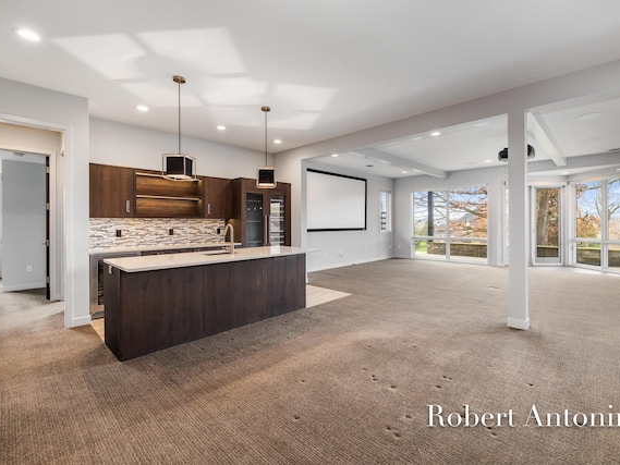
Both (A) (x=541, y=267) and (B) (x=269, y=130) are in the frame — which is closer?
(B) (x=269, y=130)

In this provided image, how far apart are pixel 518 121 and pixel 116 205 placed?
5.42 m

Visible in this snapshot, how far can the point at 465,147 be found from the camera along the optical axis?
6.53m

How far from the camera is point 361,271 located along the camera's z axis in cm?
779

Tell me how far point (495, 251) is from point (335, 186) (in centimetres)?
488

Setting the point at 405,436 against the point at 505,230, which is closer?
the point at 405,436

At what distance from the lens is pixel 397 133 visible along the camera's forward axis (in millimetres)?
4797

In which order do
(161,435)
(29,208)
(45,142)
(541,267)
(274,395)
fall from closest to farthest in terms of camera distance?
(161,435), (274,395), (45,142), (29,208), (541,267)

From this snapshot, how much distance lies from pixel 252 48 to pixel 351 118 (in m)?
2.17

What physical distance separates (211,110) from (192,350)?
3.16 meters

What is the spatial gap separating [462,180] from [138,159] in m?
8.64

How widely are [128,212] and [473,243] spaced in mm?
9032

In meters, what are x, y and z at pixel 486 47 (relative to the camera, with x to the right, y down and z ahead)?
(1.60, -1.68, 2.85)

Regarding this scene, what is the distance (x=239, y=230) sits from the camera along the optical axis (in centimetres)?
584

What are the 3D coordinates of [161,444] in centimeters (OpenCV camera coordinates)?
(-82, 118, 171)

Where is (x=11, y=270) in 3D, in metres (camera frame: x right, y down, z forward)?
(-5.50, 0.70, 5.61)

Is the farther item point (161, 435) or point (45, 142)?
point (45, 142)

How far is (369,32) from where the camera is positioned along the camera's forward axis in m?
2.63

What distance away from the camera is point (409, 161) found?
7844 millimetres

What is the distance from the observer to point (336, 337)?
3344 mm

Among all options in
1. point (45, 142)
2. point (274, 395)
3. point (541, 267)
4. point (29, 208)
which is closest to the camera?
point (274, 395)

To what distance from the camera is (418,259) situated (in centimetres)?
1024

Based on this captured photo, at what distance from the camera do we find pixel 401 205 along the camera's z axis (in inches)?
426
